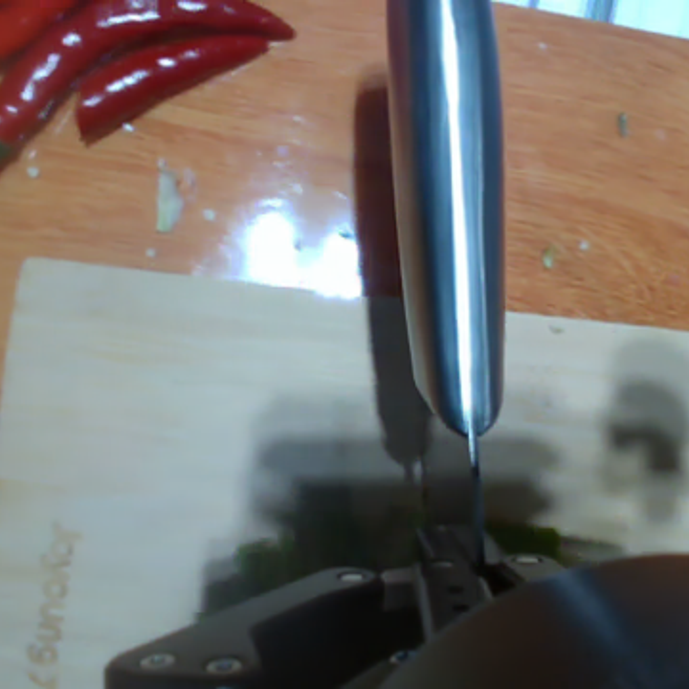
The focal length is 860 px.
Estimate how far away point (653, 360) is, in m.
0.287
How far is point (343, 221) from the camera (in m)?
0.301
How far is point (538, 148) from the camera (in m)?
0.301
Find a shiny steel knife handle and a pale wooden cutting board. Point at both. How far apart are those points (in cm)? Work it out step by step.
Shiny steel knife handle: at (448, 152), depth ≈ 17.2 cm
Pale wooden cutting board: at (192, 410), depth ≈ 28.1 cm
Offset across the image ≈ 8.8 cm
Depth offset = 28.1 − 17.2 = 10.9 cm
Distance = √(offset across the image² + depth offset²) = √(8.8² + 10.9²) = 14.0 cm
